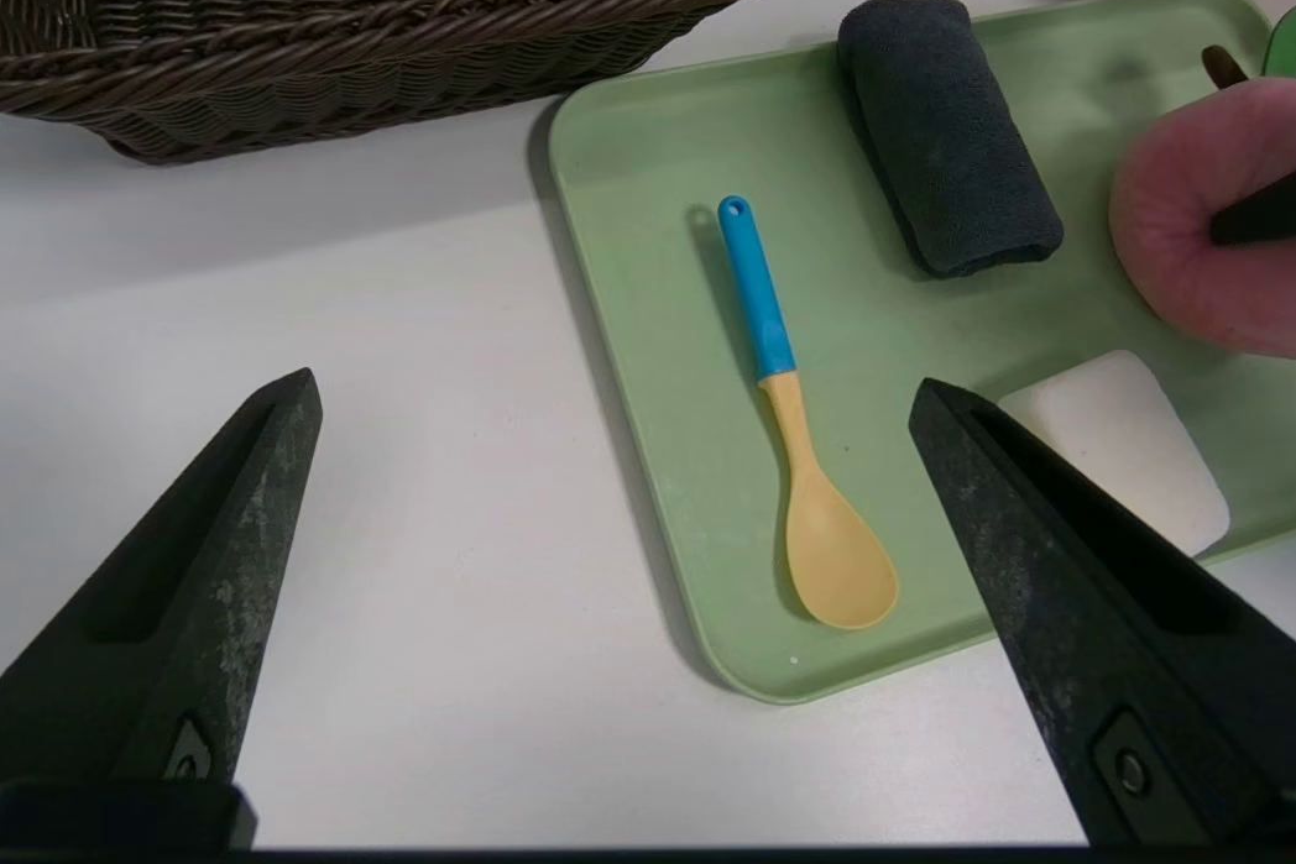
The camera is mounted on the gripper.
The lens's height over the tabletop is 12.1 in.
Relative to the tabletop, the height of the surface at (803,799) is 0.0 in.
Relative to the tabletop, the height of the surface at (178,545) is 8.5 in.
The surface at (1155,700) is 9.4 in above the tabletop.
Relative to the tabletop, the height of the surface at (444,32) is 3.8 in.
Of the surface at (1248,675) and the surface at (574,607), the surface at (1248,675) is higher.
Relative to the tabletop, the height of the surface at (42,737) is 9.2 in.
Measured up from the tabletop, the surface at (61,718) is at 9.2 in.
